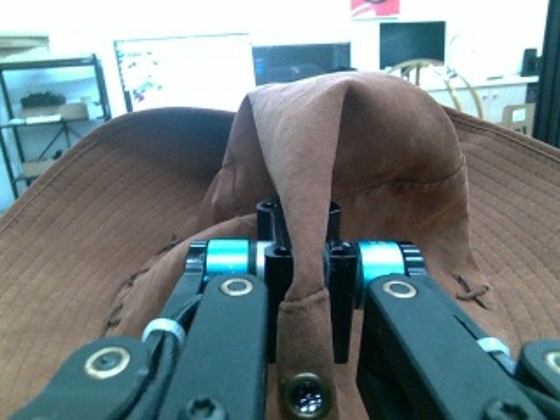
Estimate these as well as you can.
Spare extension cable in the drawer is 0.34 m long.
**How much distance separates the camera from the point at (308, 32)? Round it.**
approx. 10 ft

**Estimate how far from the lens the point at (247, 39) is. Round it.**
approx. 6 ft

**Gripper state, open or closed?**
closed on the fabric

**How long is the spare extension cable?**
0.34 m

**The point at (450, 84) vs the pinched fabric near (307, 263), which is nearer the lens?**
the pinched fabric near (307, 263)

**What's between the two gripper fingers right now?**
a fold of brown fabric

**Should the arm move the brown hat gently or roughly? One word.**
gently

